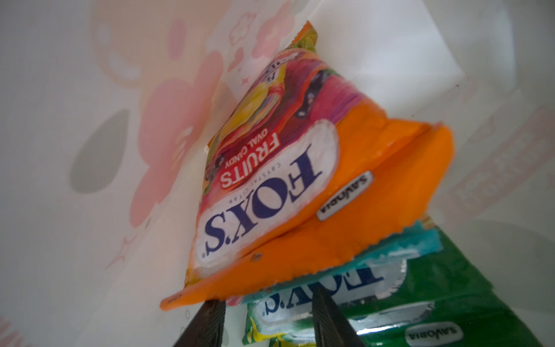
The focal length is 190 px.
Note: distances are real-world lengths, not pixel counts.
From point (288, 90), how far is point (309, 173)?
0.057 metres

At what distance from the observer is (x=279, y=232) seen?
93 mm

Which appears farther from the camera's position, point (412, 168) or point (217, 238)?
point (217, 238)

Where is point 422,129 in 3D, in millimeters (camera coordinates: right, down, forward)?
(57, -20, 72)

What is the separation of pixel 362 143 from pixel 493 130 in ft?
0.414

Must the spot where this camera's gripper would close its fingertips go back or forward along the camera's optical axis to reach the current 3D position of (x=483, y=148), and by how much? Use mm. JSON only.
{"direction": "forward", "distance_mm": 39}

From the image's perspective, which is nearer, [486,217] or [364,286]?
[364,286]

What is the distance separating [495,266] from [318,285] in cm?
12.8

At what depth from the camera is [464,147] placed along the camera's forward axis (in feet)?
0.459

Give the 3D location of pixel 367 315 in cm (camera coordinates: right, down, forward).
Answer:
(4.8, 5.8, 9.4)

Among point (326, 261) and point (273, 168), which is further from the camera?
point (273, 168)

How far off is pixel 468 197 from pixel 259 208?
0.149 metres

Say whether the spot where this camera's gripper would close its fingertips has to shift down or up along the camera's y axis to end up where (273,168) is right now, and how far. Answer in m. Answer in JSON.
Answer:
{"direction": "up", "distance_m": 0.059}

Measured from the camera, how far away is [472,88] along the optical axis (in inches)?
5.49

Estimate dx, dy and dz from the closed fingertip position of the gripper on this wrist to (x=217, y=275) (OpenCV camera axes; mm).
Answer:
(-24, -9, 2)

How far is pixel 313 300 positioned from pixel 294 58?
5.31 inches

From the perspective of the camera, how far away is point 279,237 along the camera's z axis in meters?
0.092

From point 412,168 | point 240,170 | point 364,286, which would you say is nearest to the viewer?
point 412,168

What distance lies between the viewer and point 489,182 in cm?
13.0

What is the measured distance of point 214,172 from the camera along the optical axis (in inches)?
5.19

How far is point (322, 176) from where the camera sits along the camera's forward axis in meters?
0.087

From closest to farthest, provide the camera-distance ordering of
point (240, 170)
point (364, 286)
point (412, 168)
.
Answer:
point (412, 168) < point (364, 286) < point (240, 170)

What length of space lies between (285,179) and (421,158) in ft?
0.180

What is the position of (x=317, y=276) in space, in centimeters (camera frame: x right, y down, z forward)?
(2.2, 3.7, 8.7)

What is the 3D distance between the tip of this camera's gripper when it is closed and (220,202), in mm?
55

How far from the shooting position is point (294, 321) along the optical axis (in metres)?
0.105

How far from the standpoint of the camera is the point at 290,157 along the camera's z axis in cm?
10.2
